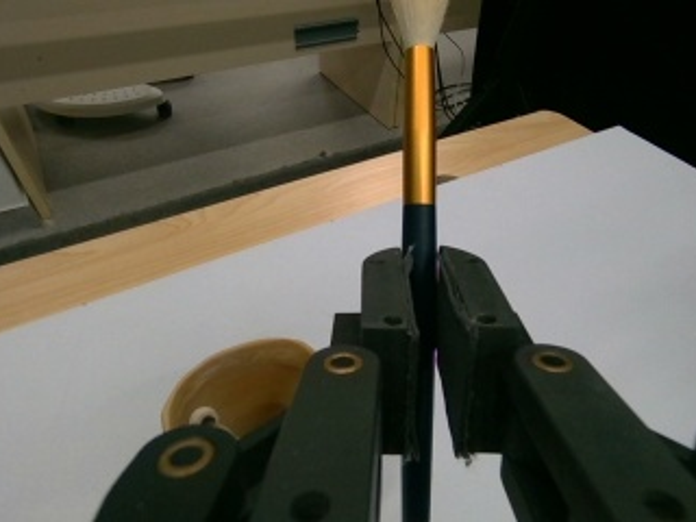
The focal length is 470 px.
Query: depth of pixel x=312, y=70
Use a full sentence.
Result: The distance between the lens and pixel x=312, y=70 is 213.8cm.
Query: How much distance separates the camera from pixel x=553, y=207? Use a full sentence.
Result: The range from the camera to pixel x=553, y=207 is 43.9cm.
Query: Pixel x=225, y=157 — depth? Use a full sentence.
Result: In this image, the depth of pixel x=225, y=157 is roughly 160.6cm.
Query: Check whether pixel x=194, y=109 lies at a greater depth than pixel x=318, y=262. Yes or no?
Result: Yes
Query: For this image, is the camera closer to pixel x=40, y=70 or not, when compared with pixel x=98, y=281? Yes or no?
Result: No
